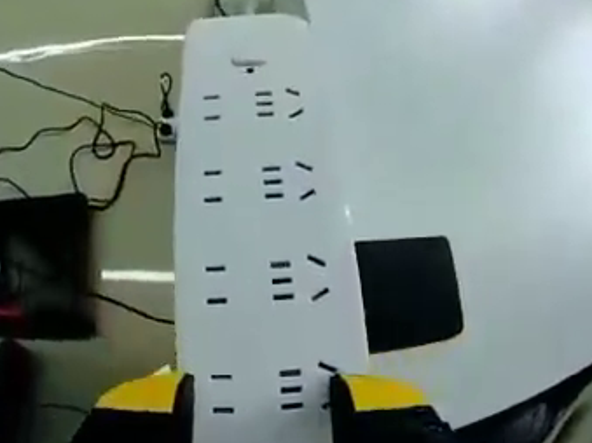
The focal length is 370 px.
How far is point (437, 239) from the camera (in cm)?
16.6
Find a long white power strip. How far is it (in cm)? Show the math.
Pixel: (259, 241)
Edge pixels: (173, 253), (347, 231)
Size in the image = √((347 − 173)² + (253 − 231)²) = 175 px
Real size ≈ 7.0 cm
Depth = focal length × real size / size in the image = 370 × 7.0 / 175 = 14.8 cm
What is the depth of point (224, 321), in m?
0.132
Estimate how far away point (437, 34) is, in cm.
24.1
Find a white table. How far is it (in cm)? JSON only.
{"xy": [510, 121], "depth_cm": 21.3}
